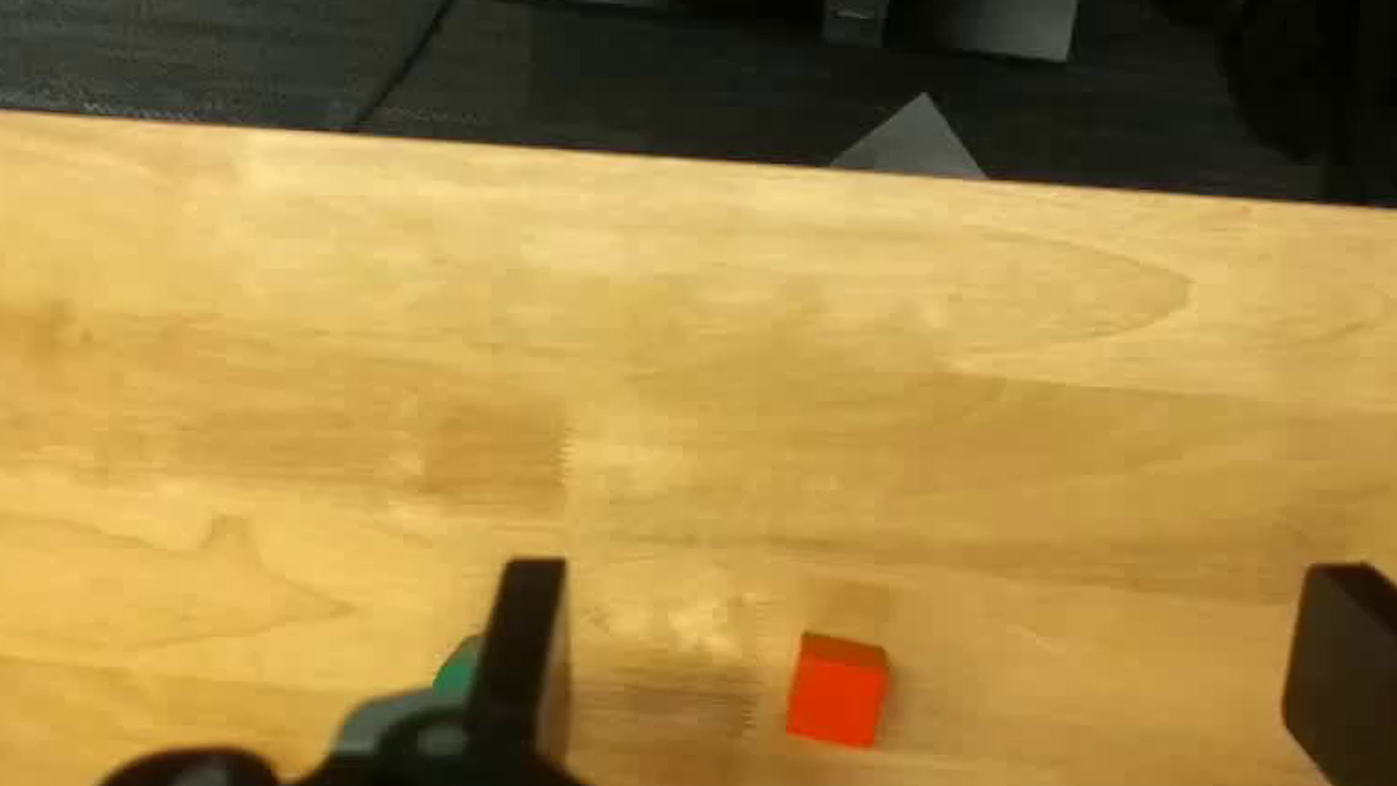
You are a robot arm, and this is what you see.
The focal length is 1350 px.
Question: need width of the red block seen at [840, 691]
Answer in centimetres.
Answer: 3.6

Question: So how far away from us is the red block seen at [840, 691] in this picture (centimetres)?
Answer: 50.2

